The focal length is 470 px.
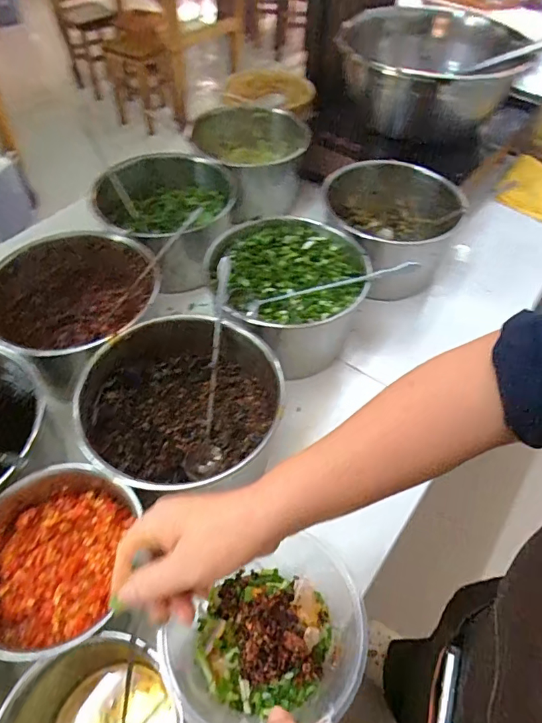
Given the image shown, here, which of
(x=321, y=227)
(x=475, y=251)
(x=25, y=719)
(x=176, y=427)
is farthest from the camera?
(x=475, y=251)

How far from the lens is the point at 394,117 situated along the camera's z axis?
93.9cm

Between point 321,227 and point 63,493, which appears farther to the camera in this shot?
point 321,227

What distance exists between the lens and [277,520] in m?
0.317

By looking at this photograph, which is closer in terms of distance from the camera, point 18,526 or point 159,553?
point 159,553

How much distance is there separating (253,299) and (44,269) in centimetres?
30.4

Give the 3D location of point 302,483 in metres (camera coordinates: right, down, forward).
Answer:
(0.022, 0.083, 0.321)

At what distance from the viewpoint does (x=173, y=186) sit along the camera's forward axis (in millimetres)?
810

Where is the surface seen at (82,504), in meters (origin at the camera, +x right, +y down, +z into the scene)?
(-0.193, 0.147, 0.484)

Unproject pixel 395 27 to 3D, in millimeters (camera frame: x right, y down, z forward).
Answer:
(260, -699, 984)

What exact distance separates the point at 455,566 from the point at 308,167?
3.092ft

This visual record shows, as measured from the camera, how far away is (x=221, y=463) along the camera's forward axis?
556mm

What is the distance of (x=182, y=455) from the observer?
551 mm

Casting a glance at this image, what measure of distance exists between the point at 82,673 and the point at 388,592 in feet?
2.800

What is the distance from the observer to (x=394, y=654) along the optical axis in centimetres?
101.6

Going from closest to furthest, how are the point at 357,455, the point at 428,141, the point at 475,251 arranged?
the point at 357,455 < the point at 475,251 < the point at 428,141

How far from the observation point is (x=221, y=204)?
0.787m

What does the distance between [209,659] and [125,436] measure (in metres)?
0.235

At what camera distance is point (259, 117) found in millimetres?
902

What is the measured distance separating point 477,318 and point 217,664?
0.620m

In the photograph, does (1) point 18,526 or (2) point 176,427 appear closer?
(1) point 18,526

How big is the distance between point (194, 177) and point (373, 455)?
642 millimetres

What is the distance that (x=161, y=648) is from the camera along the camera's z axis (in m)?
0.371
